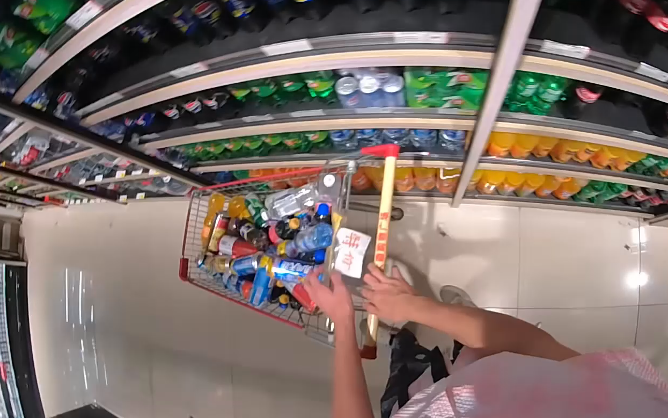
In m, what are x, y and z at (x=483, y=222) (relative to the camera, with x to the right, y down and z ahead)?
(0.751, 0.058, 1.549)

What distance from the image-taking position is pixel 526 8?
1.005 feet

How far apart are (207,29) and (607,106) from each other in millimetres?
1067

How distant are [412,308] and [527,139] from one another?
73.0cm

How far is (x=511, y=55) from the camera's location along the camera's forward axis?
408 mm

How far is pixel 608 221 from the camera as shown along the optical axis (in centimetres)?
131.6

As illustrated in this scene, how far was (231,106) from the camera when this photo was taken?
3.136 ft

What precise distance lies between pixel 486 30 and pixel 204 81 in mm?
674

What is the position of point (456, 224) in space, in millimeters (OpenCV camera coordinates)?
(623, 71, 1610)

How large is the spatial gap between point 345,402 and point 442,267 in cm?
117.6

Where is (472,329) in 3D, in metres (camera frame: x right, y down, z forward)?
(0.219, 0.191, 0.469)

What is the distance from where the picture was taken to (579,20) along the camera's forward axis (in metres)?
0.47

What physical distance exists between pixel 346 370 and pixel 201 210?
0.98 metres

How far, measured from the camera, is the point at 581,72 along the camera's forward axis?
17.80 inches

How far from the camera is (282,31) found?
65.0cm

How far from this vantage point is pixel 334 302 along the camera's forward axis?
0.68 meters

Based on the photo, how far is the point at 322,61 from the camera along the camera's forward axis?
23.93 inches
